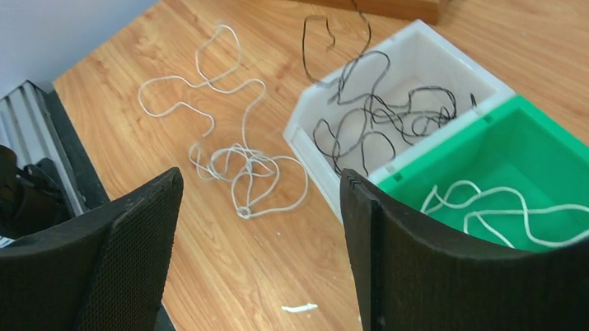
- Checking alignment with the white bin located at (424, 38): does the arm go left or right?
- Right
- What advance is still needed to bring the fingertips level with the small white scrap located at (297, 309)?
- 0.5 cm
- so is the small white scrap located at (297, 309) left of the tool tip or what
Reply YES or NO.
- NO
- Along the approach axis only, how far from the fingertips to the white bin located at (424, 38)?
- 21.8 cm
